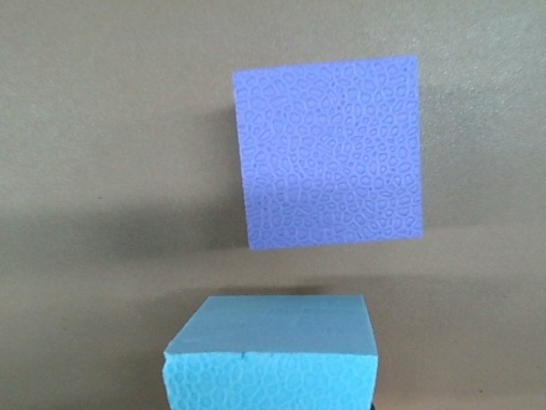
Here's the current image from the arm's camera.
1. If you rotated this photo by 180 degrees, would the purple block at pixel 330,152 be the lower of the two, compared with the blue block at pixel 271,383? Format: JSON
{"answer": "yes"}
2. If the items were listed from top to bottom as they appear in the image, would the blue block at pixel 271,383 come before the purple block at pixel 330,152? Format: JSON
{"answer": "no"}
